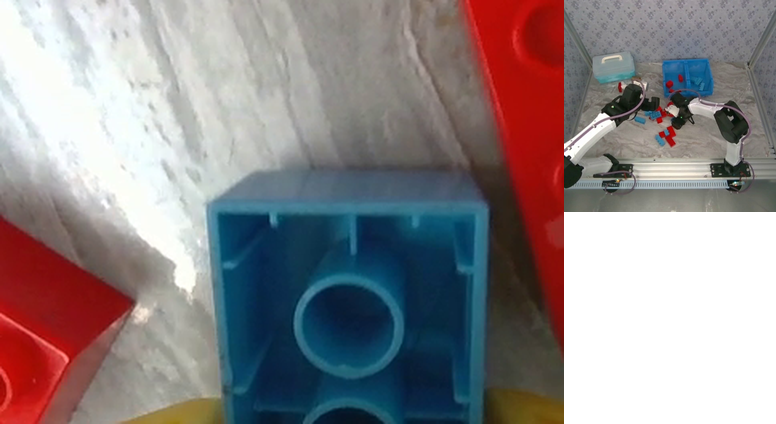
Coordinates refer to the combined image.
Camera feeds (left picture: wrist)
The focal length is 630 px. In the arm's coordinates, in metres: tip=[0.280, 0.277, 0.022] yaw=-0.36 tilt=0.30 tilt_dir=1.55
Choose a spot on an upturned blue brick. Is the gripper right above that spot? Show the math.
Upturned blue brick: at (350, 280)
Spot straight below the gripper: (355, 421)
Offset right in the picture: about 0.001 m
Offset up in the picture: about 0.027 m
Picture right, in the arm's axes = (cos(yaw), sin(yaw)) = (cos(-0.36), sin(-0.36)) = (0.936, -0.352)
Picture up, in the arm's axes = (-sin(yaw), cos(yaw)) = (0.352, 0.936)
Move = offset right * picture right + offset up * picture up = 0.001 * (0.936, -0.352) + 0.027 * (0.352, 0.936) = (0.010, 0.025) m
New position = tip + move = (0.280, 0.277) + (0.010, 0.025) = (0.290, 0.302) m
Distance to move = sqrt(0.010^2 + 0.025^2) = 0.027 m
Lined up (within 0.02 m)? 0.027 >= 0.02, so no
